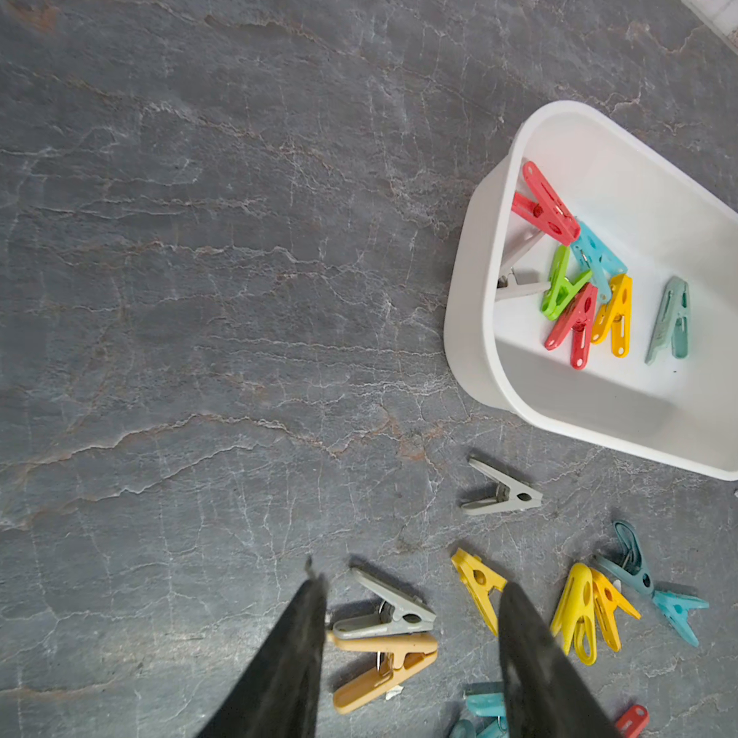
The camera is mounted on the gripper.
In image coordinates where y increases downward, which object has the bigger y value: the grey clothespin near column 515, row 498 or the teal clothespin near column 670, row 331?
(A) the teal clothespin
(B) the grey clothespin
B

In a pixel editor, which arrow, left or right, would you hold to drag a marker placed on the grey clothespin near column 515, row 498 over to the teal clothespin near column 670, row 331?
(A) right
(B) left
A

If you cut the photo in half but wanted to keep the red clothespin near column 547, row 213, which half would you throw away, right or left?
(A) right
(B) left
B

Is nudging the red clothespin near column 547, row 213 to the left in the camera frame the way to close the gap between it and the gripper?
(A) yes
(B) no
A

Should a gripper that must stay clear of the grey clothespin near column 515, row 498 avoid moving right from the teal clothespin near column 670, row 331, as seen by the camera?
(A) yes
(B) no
B

